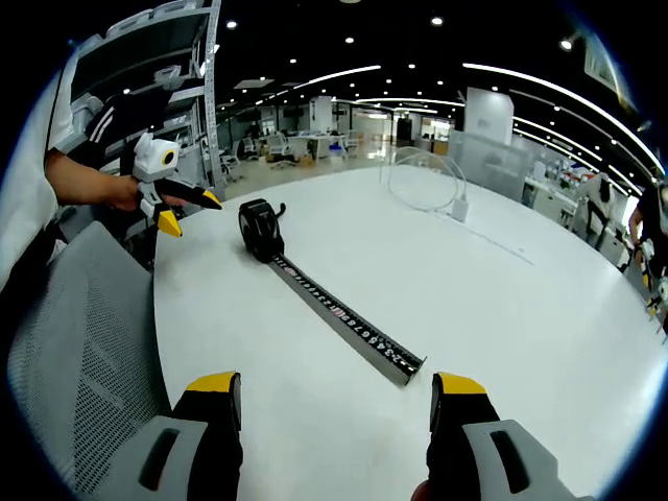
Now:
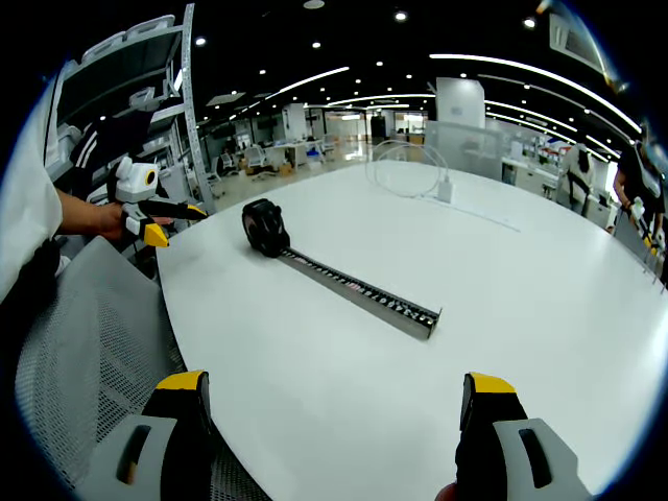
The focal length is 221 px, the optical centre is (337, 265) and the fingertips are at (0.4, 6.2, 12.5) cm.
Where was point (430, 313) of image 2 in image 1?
[413, 358]
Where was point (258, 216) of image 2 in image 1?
[252, 218]
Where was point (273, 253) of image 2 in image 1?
[265, 258]
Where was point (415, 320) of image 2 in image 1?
[395, 364]
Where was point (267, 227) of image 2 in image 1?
[260, 231]
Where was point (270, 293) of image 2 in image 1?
[253, 304]
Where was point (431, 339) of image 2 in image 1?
[409, 388]
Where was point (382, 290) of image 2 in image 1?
[367, 322]
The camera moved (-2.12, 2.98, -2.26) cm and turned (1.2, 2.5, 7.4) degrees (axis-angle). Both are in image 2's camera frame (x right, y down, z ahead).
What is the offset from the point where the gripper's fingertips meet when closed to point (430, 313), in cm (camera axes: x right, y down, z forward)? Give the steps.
Same point in image 1: (413, 358)
Lens distortion: too large to triangulate
Depth by eye ≈ 20.0 cm
Right of the camera ≈ 9.1 cm
Down from the camera ≈ 4.7 cm
Offset = (right, down, depth) − fingertips = (9.1, 4.7, 20.0) − (0.4, 6.2, 12.5) = (8.7, -1.5, 7.5) cm
If I closed now, would that point be between the fingertips? no
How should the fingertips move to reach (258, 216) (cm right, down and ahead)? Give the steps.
Same point in image 1: (252, 218)
Lens distortion: small
Without the rotation = (252, 218) rotated by (-1.2, -2.5, -7.4) degrees = (236, 234)
Parallax in x = 236 − 258 = -22 px
Pixels from centre = 236 − 337 = -101 px
Depth = (focal length × move right − pixels from centre × move ahead) / parallax = (221 × (-2.12) − (-101) × (-2.26)) / (-22) = (-468.52 − 228.26) / (-22) = -696.78 / (-22) = 31.7 cm
Right of the camera ≈ -12.0 cm
Down from the camera ≈ -7.5 cm
Offset = (right, down, depth) − fingertips = (-12.0, -7.5, 31.7) − (0.4, 6.2, 12.5) = (-12.4, -13.7, 19.2) cm
If I closed now, would that point be between the fingertips? no
